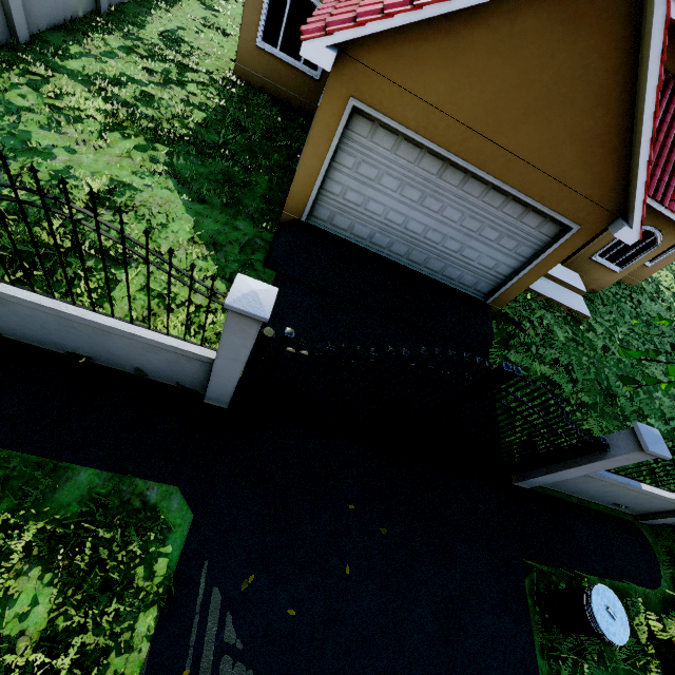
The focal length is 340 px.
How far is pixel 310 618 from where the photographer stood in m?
4.17

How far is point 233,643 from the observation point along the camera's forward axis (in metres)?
3.77

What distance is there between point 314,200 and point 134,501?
20.1ft

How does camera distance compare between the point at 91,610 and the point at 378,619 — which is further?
the point at 378,619

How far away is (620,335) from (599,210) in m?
7.46

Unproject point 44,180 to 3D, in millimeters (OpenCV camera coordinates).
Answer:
(-5047, -2701, 5820)

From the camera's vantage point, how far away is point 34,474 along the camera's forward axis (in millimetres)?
3838

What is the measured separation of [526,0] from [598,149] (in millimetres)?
2619

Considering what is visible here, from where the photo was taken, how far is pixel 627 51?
473 centimetres

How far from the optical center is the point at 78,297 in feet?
16.1

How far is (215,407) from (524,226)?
6974mm

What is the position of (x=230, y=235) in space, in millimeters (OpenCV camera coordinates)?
(-2178, -2071, 6867)

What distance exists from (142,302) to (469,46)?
6239mm

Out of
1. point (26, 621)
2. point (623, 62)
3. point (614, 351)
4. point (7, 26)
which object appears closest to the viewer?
point (26, 621)

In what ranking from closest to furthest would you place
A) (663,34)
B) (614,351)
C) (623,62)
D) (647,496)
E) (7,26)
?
1. (663,34)
2. (623,62)
3. (647,496)
4. (7,26)
5. (614,351)

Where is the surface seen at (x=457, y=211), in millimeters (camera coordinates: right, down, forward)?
(2483, -2614, 7000)

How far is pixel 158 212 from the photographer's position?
21.1ft

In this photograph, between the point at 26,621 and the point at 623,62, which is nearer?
the point at 26,621

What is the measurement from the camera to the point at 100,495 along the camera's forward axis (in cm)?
398

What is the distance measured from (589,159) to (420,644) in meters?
8.00

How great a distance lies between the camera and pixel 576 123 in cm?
547

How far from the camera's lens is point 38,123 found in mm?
6398
